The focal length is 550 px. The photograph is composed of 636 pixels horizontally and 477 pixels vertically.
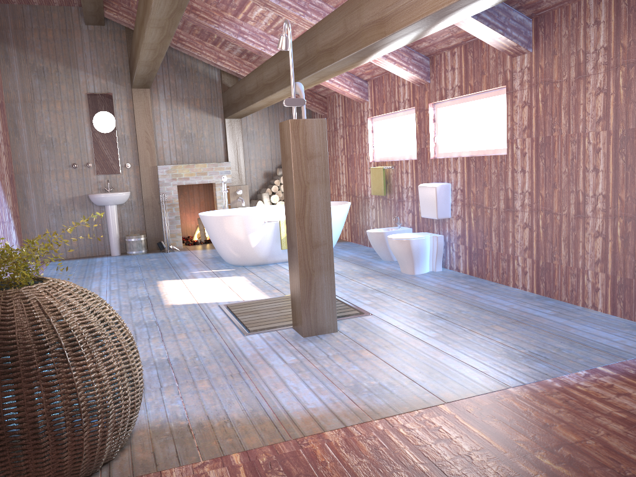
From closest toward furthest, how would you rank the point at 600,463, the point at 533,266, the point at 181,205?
the point at 600,463, the point at 533,266, the point at 181,205

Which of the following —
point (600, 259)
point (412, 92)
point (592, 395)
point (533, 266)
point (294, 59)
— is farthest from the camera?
point (412, 92)

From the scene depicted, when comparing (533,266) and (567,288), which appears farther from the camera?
(533,266)

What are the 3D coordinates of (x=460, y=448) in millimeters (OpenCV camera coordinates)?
(579, 854, 2237)

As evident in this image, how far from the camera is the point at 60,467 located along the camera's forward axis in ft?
6.70

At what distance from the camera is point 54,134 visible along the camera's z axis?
26.3ft

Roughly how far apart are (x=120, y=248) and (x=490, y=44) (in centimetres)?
624

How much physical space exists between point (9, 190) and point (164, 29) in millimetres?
3914

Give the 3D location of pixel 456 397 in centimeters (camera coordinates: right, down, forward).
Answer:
(68, 78, 271)

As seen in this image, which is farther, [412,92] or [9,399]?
[412,92]

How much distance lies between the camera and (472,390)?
2776 mm

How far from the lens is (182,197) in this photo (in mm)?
9881

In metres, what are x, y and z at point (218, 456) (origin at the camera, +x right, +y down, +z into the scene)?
(-0.41, 0.90, 2.28)

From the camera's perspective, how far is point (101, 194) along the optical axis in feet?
25.9

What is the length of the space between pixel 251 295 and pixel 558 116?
301 centimetres

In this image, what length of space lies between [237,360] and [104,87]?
621 centimetres

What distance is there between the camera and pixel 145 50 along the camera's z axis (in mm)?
5769

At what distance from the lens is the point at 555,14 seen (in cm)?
410

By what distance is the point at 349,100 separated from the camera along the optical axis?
25.6ft

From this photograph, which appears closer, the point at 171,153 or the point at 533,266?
the point at 533,266

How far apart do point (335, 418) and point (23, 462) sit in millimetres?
1279

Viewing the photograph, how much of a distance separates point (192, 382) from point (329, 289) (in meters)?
1.15

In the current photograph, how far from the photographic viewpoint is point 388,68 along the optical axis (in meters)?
5.80
